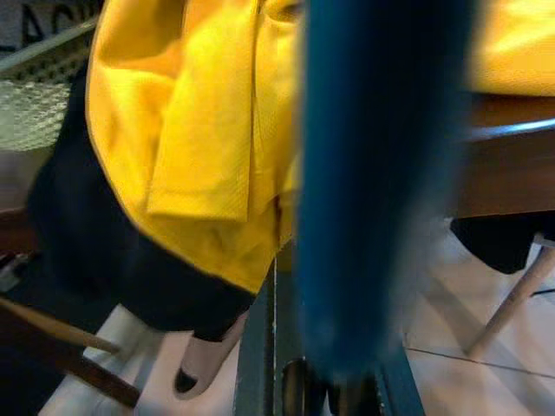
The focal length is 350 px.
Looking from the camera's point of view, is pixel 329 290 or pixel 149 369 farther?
pixel 149 369

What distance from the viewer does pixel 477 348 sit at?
0.683m

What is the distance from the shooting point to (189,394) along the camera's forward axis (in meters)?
0.780

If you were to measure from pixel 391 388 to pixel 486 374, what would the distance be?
751 mm

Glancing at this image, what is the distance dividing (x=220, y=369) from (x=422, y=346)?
45.5cm

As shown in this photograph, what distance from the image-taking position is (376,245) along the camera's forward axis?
61 mm

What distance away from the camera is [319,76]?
0.179ft

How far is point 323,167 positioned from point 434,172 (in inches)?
0.78

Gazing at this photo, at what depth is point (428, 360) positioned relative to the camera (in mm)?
703

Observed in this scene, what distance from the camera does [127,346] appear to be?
98.7 cm

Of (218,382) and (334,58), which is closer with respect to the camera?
(334,58)

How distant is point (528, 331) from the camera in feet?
2.208

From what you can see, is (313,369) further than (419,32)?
Yes

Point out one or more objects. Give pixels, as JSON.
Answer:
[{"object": "blue hanger", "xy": [373, 173]}, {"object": "yellow garment", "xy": [200, 113]}]

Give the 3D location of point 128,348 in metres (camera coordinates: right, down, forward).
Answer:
(-0.415, 0.404, 0.977)

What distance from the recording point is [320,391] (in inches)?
2.68

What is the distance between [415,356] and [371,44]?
0.797m

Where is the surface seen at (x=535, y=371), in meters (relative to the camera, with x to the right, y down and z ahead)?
(0.465, 0.300, 0.628)
